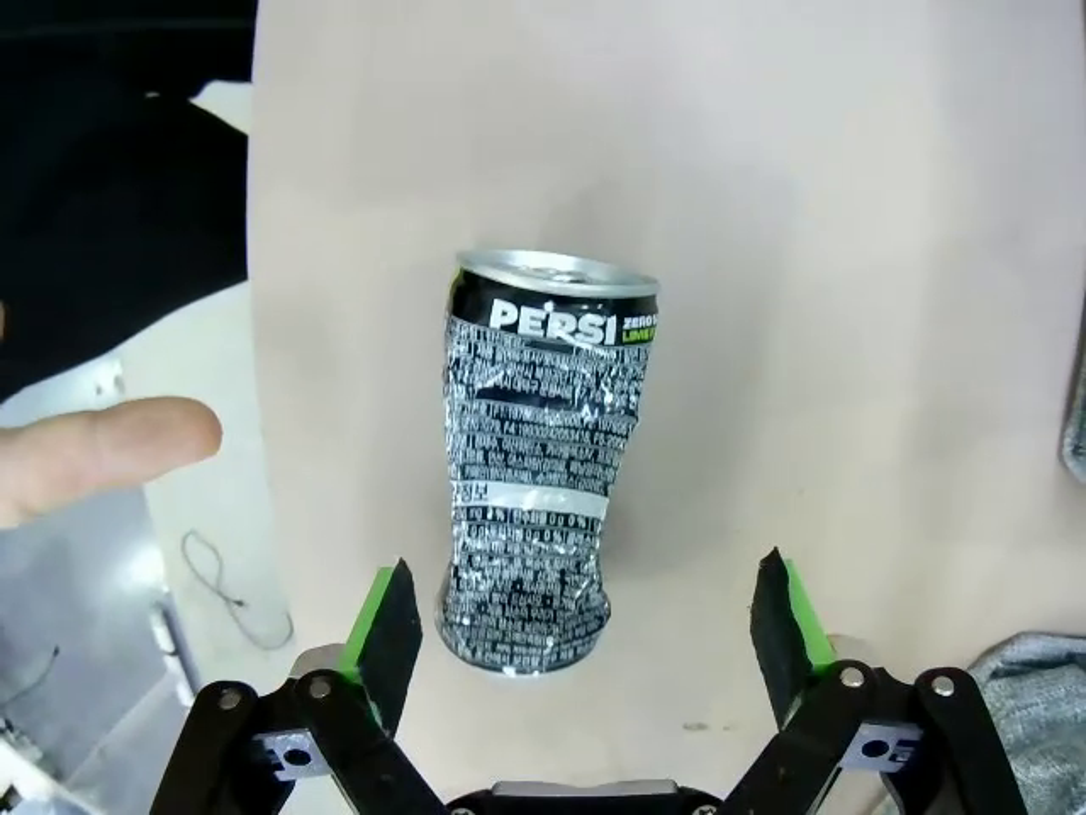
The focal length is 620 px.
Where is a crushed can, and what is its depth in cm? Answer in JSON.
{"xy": [540, 467], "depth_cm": 14.0}
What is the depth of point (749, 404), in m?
0.174
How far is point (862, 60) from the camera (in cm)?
13.6
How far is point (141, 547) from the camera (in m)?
1.491
